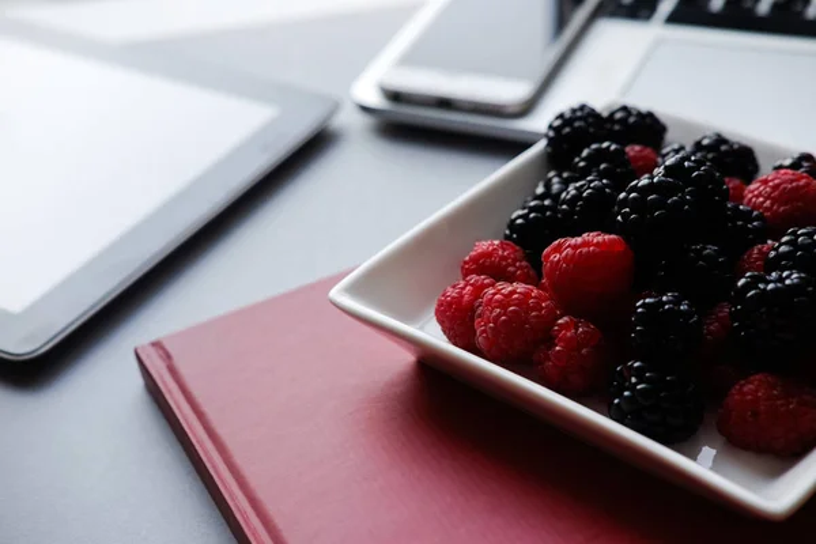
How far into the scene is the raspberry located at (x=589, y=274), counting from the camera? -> 35.4 cm.
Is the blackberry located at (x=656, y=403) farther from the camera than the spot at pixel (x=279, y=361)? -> No.
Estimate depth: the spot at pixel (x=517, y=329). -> 35.1 cm.
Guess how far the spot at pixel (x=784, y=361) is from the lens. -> 33.7 cm.
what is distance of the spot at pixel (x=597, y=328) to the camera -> 36.0 cm.
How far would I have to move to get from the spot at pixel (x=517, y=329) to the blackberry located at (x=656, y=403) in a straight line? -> 3.9 cm.
